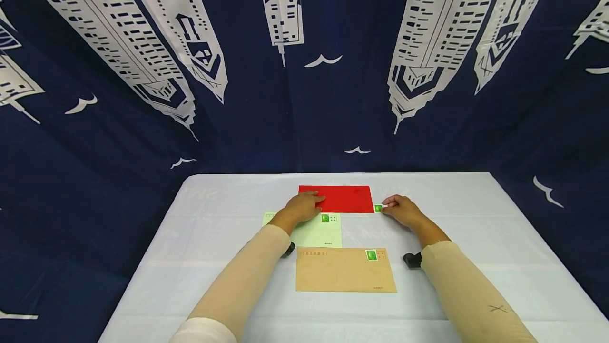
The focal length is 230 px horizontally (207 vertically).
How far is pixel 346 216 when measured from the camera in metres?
0.630

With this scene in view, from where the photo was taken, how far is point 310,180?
73.8 cm

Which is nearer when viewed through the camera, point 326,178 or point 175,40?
point 175,40

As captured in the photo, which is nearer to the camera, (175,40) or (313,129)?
(175,40)

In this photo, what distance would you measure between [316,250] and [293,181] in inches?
10.24

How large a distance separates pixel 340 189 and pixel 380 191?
0.395 ft

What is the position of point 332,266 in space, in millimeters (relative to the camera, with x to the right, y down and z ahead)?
(83, 252, 545)

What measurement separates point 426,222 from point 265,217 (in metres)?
0.408

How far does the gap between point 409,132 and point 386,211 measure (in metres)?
0.249

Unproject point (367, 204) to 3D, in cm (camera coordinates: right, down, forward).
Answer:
(20.3, 10.5, 66.1)

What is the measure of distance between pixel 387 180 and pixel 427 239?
282 mm

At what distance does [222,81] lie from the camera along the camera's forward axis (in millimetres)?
477

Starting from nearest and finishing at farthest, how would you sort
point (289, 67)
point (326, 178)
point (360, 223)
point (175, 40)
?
point (175, 40)
point (289, 67)
point (360, 223)
point (326, 178)

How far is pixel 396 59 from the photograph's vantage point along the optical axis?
0.468m

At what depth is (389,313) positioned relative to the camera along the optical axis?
1.502 ft

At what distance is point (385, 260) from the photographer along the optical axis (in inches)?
21.39

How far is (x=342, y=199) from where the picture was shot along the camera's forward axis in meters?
0.678

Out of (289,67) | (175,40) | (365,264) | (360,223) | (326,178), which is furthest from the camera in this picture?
(326,178)

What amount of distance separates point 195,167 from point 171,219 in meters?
0.202

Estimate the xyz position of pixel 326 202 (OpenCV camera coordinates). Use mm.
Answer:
(84, 101, 677)

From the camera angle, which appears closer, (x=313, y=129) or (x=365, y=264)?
(x=365, y=264)

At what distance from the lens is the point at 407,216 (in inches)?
21.15

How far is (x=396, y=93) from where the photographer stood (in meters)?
0.527
